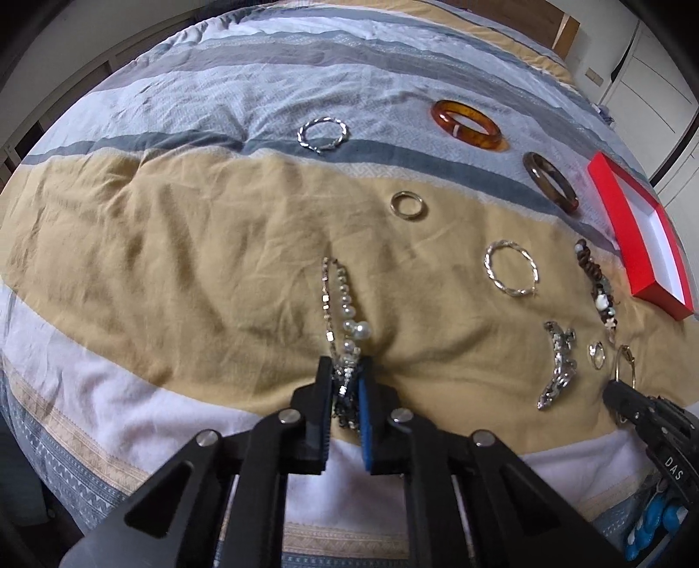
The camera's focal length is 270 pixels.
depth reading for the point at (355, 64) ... 245 mm.
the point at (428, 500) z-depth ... 45 mm.
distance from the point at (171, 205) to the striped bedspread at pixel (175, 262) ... 46 mm.
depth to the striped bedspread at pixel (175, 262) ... 131 mm.
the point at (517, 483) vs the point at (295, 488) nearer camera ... The point at (517, 483).
